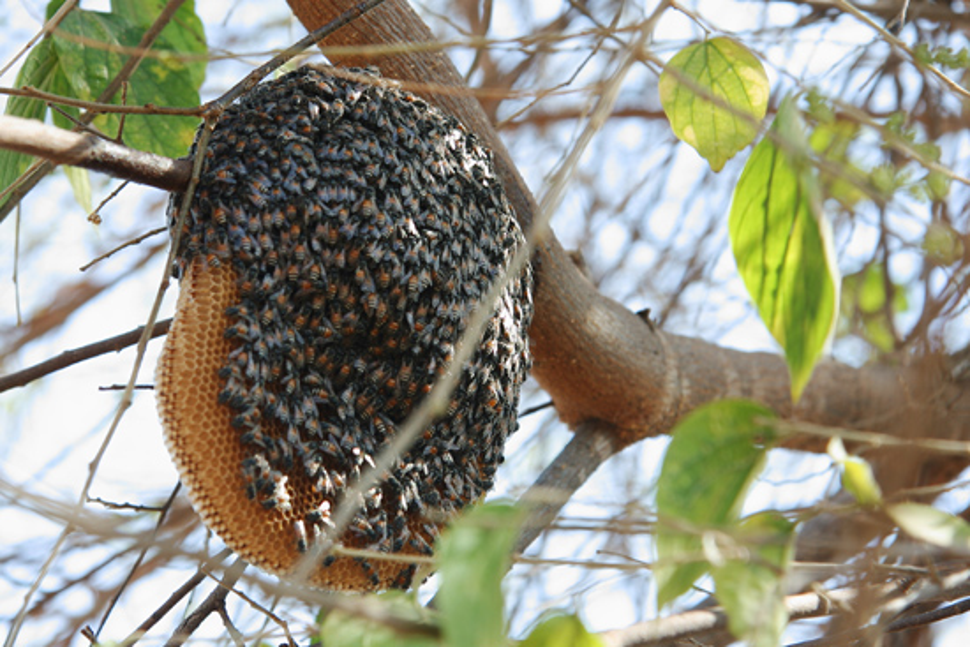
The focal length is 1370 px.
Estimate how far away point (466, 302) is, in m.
0.514
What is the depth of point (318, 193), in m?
0.486
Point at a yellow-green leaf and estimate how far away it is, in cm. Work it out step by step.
Location: (785, 247)
Edges: (782, 103), (799, 395)
Span in pixels = √((799 − 782)² + (395 − 103)²) = 292 px
True span ≈ 9.5 cm
Distance from the camera = focal length × true span / span in pixels = 1370 × 9.5 / 292 = 44.6 cm
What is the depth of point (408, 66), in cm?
58.3
